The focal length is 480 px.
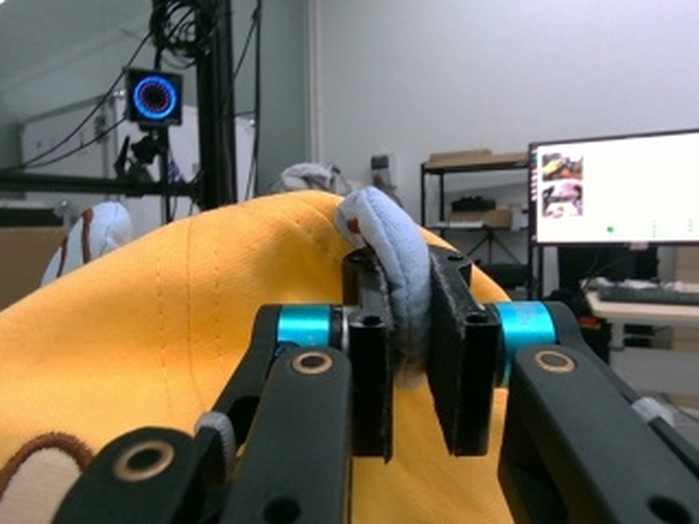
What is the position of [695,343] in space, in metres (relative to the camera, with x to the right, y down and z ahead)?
(1.456, 0.345, 1.968)

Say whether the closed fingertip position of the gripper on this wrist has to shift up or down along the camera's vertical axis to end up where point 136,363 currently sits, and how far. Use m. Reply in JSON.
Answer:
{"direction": "down", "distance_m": 0.023}

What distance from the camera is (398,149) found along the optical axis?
3.387m

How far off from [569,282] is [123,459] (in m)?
2.940

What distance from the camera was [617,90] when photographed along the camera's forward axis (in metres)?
2.617

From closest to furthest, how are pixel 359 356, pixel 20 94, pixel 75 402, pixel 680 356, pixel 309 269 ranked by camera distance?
pixel 359 356 < pixel 75 402 < pixel 309 269 < pixel 680 356 < pixel 20 94

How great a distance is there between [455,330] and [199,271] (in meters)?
0.092

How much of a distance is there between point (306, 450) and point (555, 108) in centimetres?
314.9

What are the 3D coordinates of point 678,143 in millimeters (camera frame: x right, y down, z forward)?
(1014, -368, 1442)

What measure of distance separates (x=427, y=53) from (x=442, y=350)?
3486mm

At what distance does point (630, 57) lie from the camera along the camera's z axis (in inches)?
101.14

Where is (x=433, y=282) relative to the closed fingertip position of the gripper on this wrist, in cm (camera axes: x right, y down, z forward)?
(0.8, -0.2, -1.2)

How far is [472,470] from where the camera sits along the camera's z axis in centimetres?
12.6

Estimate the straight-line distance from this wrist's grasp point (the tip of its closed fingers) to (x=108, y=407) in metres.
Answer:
0.080

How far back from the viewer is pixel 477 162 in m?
2.864

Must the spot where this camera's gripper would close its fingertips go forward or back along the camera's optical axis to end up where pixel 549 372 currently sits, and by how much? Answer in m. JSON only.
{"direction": "back", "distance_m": 0.046}

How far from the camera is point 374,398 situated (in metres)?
0.083

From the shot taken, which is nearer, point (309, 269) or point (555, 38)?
point (309, 269)

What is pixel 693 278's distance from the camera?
2.039 m

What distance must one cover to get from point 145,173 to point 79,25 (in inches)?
72.78

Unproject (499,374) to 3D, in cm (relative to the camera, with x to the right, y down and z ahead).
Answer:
(2.6, 2.0, 8.3)

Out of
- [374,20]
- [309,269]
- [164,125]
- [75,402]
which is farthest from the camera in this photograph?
[374,20]

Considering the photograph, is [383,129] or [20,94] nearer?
[20,94]

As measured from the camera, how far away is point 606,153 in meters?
1.526

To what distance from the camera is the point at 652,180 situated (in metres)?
1.483

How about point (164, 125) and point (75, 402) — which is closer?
point (75, 402)

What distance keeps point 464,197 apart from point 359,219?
3120 millimetres
